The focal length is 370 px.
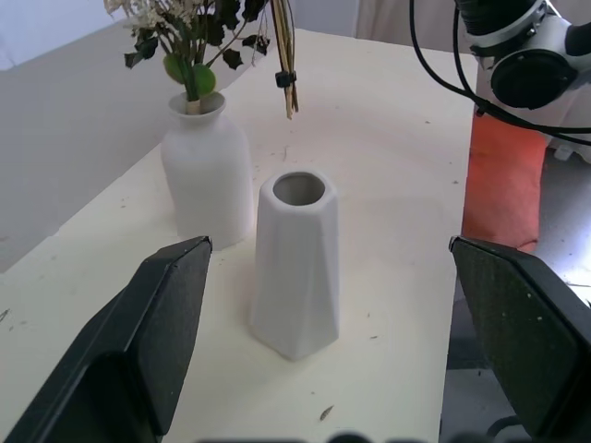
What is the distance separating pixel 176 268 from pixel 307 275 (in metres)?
0.14

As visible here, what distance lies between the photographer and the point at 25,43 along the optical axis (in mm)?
659

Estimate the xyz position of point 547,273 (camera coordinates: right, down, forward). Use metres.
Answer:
(0.051, 0.010, 0.073)

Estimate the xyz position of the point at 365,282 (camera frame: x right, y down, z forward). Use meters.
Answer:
(0.062, 0.051, 0.321)

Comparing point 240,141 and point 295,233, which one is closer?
point 295,233

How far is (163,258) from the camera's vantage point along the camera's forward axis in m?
0.08

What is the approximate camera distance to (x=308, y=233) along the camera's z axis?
7.73 inches

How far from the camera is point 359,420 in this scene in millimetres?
244

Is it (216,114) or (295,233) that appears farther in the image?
(216,114)

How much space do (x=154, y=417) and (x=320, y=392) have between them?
21.3cm

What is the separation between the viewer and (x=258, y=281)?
0.23 metres

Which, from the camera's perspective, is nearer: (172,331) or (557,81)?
(172,331)

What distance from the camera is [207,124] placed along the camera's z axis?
0.913 ft

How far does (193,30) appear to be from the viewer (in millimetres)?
245

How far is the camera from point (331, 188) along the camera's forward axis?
0.20 meters

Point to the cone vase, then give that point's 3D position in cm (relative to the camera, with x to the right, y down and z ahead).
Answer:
(295, 268), at (0.1, 2.5, 21.1)

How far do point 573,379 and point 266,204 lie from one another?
0.506ft

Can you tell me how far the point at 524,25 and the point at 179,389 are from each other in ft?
1.20
